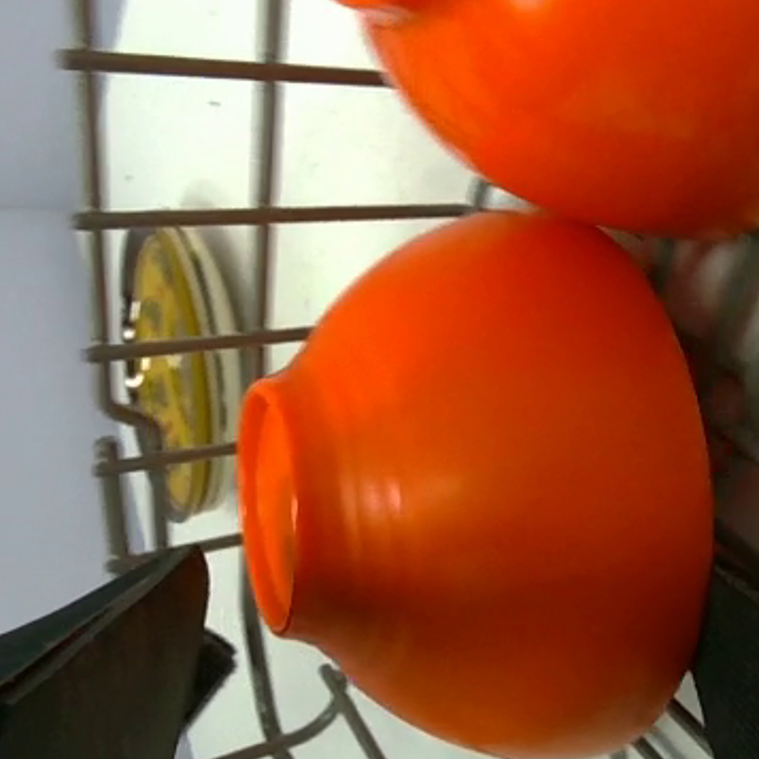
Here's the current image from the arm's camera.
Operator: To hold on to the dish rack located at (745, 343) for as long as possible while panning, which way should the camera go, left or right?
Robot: Right.
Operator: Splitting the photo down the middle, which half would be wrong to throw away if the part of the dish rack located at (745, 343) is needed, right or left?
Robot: Right.
